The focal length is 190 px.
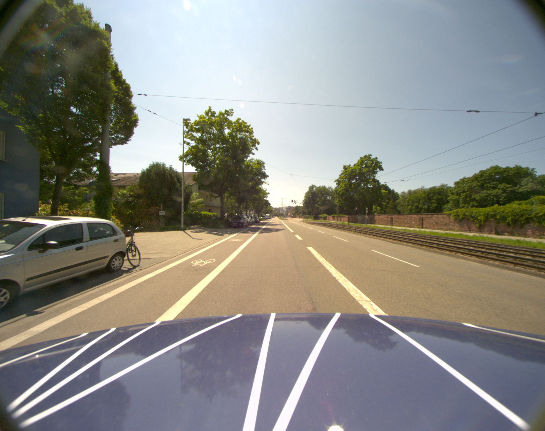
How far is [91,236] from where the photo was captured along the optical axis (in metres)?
5.30

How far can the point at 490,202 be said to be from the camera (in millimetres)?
51759

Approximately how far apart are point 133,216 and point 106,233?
15.9 m

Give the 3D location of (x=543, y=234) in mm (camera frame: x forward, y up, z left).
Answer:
(14518, -1241, -20466)

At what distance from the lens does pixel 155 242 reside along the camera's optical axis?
11036mm

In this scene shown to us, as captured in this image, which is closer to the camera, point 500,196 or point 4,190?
point 4,190

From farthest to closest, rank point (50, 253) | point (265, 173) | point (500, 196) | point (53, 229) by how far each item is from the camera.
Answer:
point (500, 196) > point (265, 173) > point (53, 229) > point (50, 253)

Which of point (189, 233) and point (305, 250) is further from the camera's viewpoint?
point (189, 233)

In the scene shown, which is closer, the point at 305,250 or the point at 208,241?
the point at 305,250

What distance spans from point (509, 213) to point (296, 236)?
18535 mm

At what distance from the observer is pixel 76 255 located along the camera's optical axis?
420 centimetres

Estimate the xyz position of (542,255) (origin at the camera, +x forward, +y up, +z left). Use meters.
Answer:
(10.06, -1.98, -14.15)

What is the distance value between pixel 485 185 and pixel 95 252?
84.7m

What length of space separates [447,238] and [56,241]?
23.1 meters

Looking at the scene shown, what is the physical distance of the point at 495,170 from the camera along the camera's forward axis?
55.0 meters

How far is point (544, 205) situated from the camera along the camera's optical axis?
50.8 ft

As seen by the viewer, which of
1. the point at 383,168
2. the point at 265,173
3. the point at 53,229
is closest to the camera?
the point at 53,229

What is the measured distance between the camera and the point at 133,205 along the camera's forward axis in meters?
18.5

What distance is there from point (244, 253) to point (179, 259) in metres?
2.65

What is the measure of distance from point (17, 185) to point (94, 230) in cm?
878

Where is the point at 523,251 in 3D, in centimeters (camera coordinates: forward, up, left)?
(1094, -194, -1426)

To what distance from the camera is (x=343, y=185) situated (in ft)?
150

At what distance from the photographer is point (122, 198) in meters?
17.6
